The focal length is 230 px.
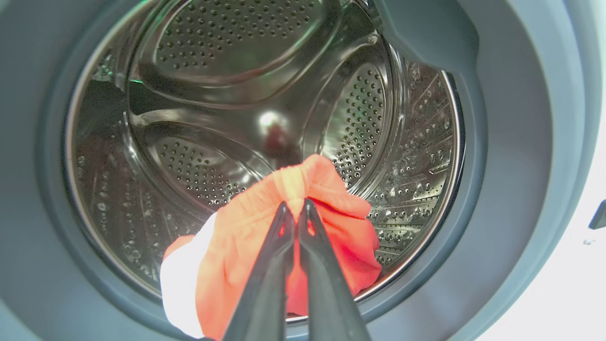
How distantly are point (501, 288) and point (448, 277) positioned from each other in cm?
4.2

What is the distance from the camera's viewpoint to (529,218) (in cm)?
12.3

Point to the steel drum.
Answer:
(213,47)

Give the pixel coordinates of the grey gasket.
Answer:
(511, 190)

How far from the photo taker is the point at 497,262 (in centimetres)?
14.3

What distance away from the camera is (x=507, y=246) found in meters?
0.137

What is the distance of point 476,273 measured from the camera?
0.514 ft

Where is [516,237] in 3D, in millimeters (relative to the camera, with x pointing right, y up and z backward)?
(128, -42, -132)

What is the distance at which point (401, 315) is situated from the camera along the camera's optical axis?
0.198 metres

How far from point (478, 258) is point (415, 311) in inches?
2.81

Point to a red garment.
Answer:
[330, 190]

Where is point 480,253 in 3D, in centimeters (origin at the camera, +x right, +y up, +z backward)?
(12.5, -6.1, -15.7)

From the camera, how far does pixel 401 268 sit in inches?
9.11

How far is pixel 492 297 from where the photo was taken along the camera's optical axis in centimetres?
14.4

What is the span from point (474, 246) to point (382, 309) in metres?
0.104

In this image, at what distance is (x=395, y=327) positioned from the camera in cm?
19.4
